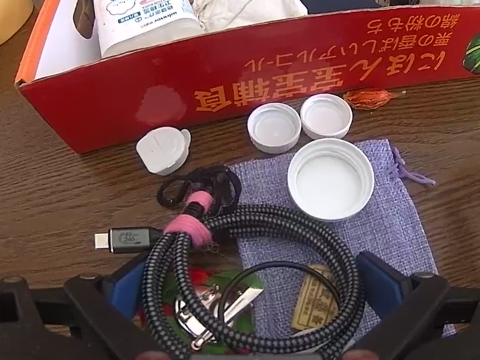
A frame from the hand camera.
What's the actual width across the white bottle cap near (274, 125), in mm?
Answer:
That'd be about 30 mm.
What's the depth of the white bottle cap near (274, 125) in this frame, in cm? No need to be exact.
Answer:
The camera is 20 cm from the white bottle cap near (274, 125).
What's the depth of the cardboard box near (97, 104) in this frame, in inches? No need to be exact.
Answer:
7 in, roughly.
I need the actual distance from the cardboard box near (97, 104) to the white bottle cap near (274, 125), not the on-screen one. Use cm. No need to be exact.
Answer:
Straight line: 10 cm.
